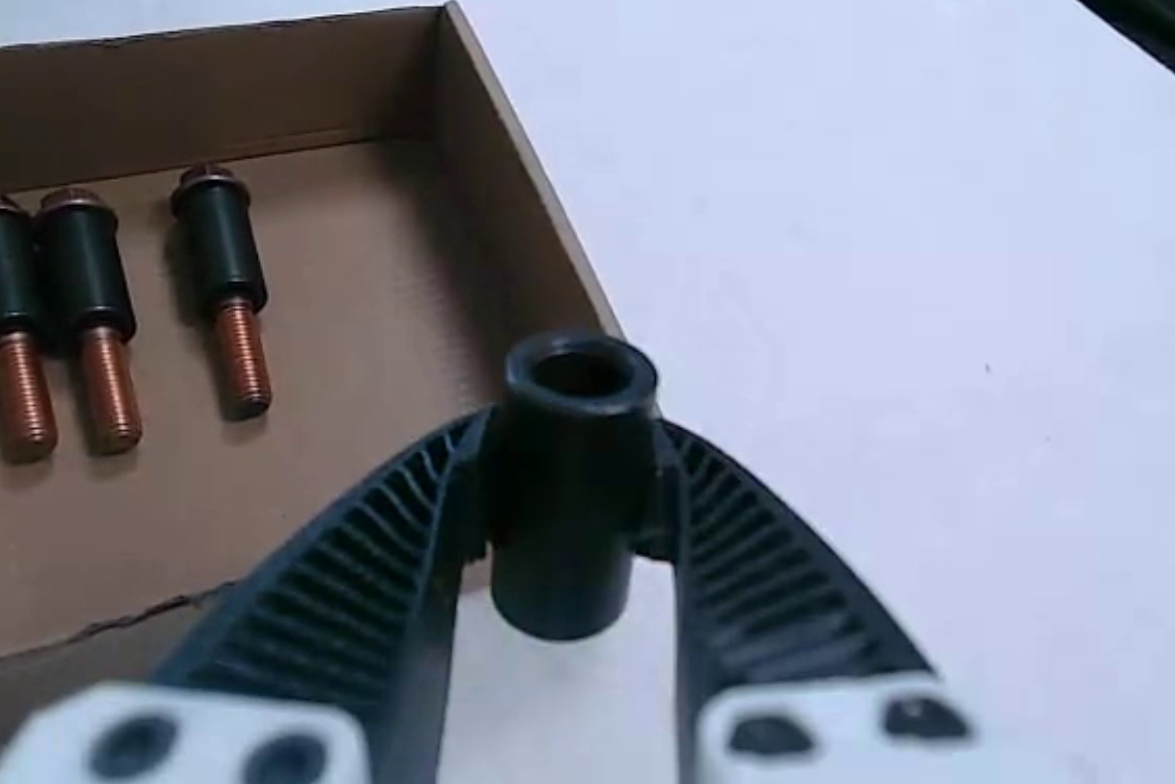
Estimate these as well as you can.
Based on the photo, the length of the upright sleeve is estimated at 4.1 cm.
The z-distance from the camera to the upright sleeve is 11.9 cm.
From the image, the width of the upright sleeve is estimated at 2.2 cm.
